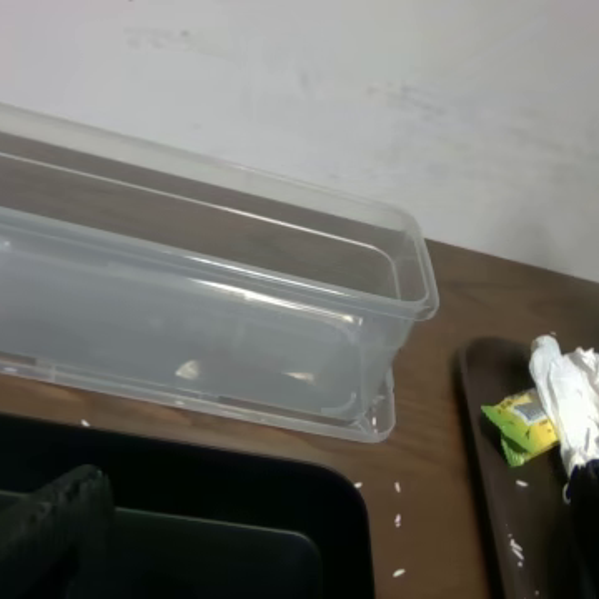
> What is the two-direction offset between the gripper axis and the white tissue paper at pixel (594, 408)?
right 17.0cm, down 14.9cm
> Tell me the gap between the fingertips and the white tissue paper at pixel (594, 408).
31.5cm
